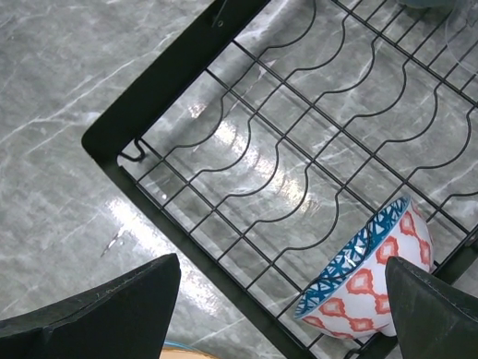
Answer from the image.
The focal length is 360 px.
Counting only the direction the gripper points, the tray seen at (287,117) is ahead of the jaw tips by 8.6 inches.
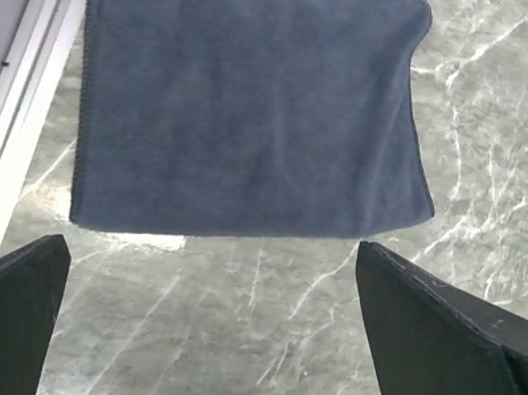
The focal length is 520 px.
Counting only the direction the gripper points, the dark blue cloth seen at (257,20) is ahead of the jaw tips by 11.6 inches.
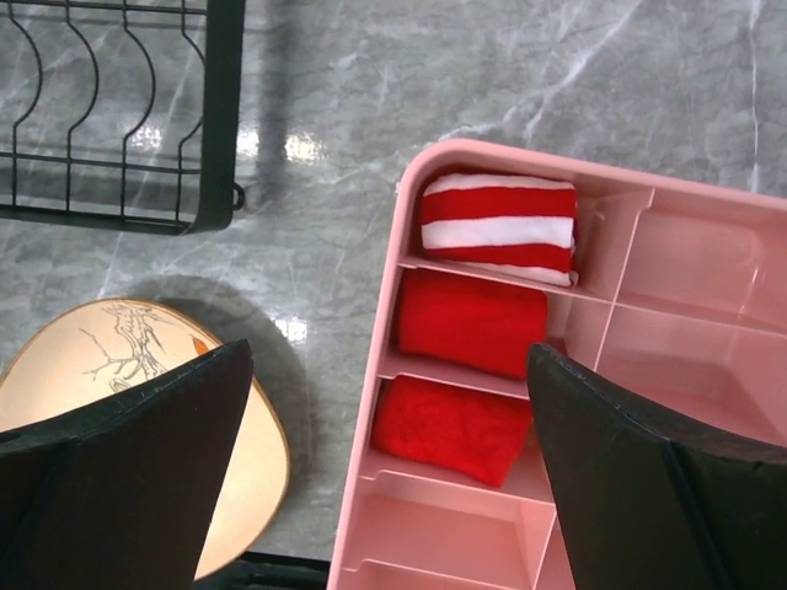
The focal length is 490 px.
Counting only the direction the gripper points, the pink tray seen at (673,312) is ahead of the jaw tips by 3.2 inches.
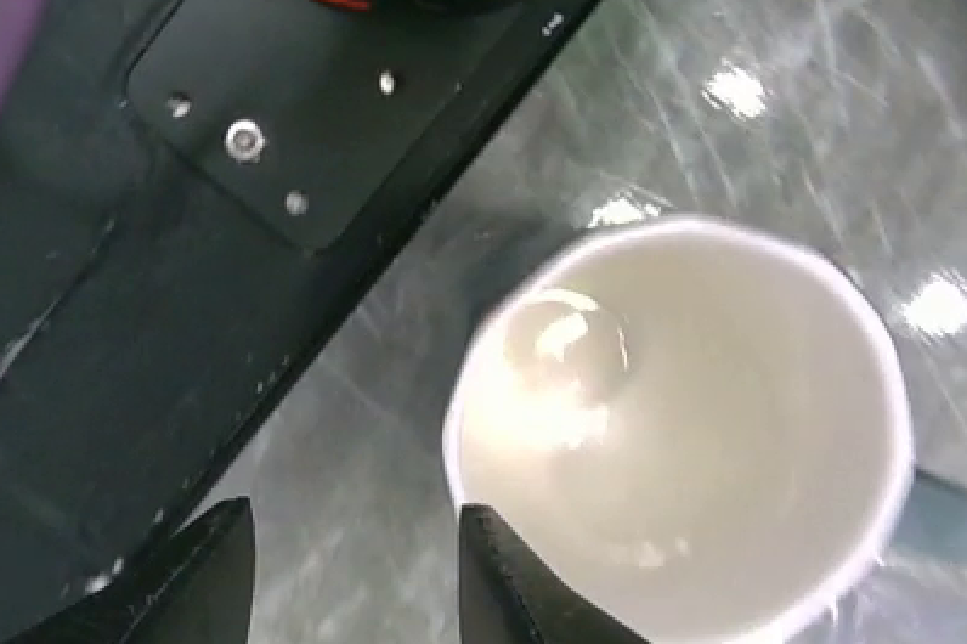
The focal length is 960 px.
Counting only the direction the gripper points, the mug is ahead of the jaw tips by 1.4 inches.
